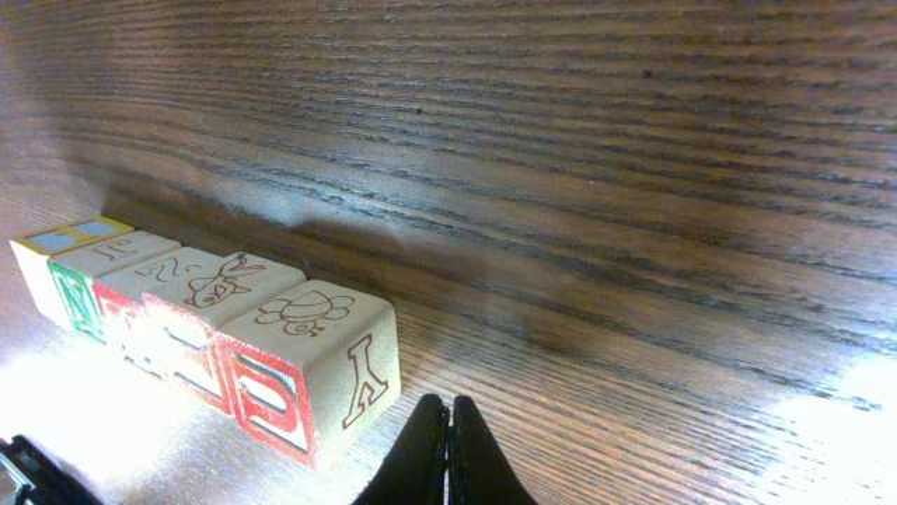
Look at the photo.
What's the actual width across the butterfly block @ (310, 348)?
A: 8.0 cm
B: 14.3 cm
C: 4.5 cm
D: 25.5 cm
C
